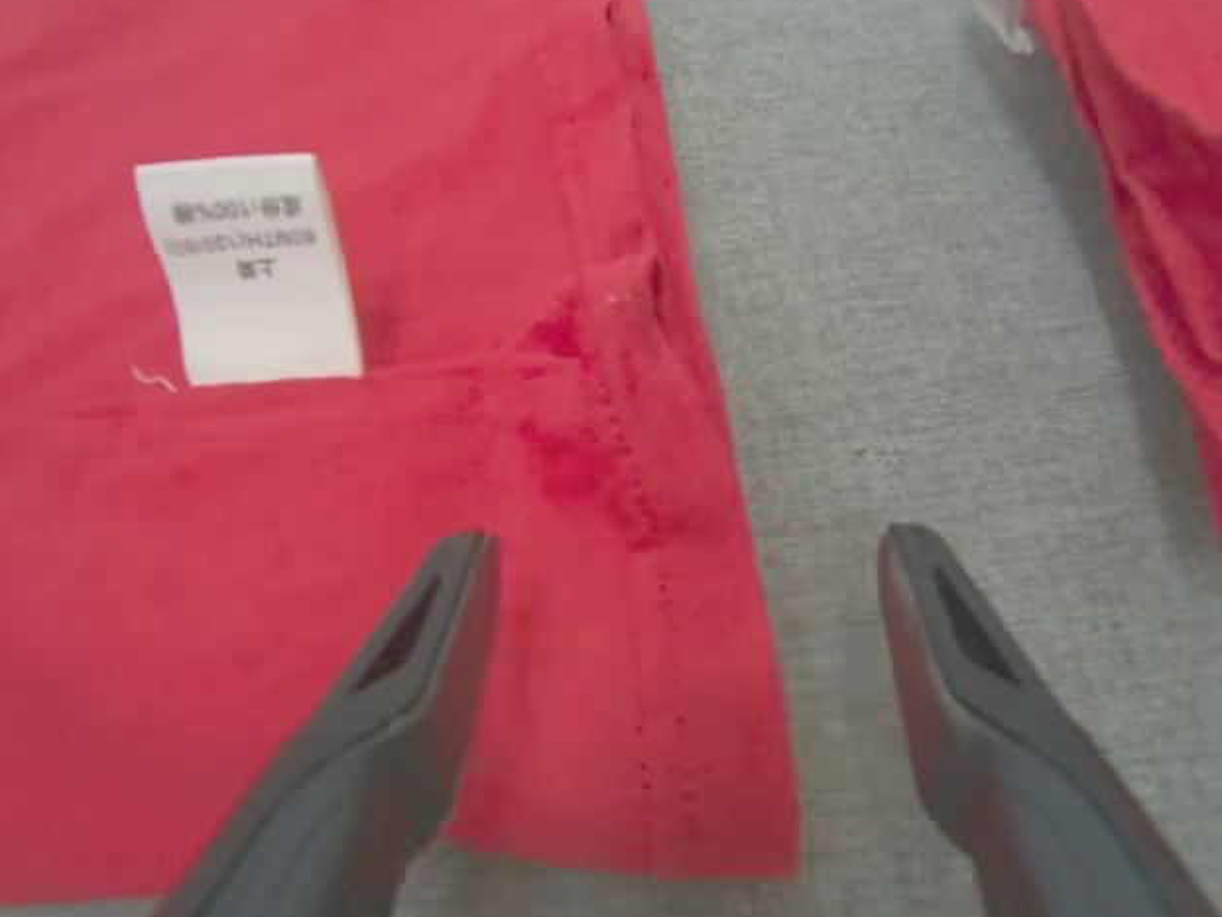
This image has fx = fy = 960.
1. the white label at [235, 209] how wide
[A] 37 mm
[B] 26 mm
B
